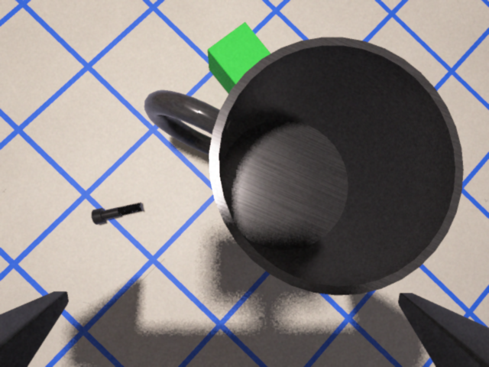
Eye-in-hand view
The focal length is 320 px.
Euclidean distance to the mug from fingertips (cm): 12.6
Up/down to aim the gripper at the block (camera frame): up
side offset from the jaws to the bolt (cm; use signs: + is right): -7.2
